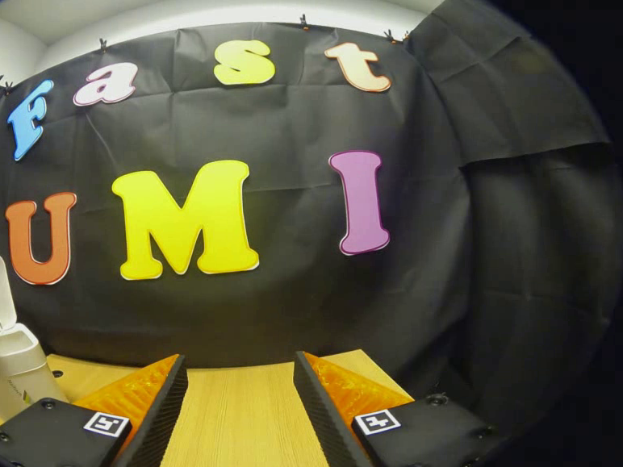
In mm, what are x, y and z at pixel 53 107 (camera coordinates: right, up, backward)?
(-844, 546, -449)

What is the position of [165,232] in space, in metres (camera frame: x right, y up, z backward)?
(-0.359, 0.005, -0.564)

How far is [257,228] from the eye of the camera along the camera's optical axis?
626mm

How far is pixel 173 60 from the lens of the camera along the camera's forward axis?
0.596 meters

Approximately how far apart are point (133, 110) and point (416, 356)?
129.4 centimetres

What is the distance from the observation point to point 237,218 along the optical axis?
613 millimetres

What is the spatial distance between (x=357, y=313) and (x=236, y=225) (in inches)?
17.69

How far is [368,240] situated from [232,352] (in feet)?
1.713

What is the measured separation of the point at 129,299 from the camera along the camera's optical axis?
0.533 m

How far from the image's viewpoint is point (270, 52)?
0.687 meters

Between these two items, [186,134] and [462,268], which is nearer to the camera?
[186,134]

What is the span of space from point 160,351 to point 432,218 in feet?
3.037

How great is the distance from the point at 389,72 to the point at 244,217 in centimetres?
81.3

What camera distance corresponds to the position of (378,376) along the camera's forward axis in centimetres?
58.4

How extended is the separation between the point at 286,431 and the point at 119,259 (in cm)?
62.8

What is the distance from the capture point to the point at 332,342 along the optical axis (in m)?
0.719

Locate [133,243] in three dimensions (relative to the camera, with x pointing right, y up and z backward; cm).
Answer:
(-44.6, -2.8, -54.1)

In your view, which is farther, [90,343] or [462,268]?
[462,268]

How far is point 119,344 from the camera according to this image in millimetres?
524

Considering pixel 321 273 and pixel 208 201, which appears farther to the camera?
pixel 321 273

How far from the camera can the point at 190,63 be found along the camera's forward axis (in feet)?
2.013
